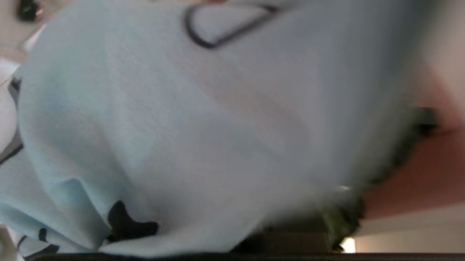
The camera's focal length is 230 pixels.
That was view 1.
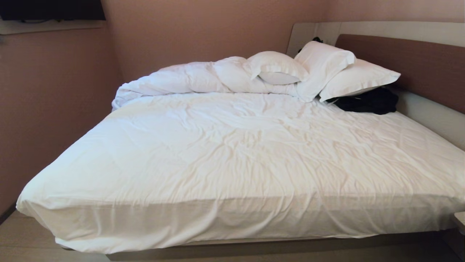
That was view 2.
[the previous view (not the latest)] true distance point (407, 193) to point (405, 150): 39.7 cm
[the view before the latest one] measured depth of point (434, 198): 81.6 cm
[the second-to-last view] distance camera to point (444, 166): 81.5 cm
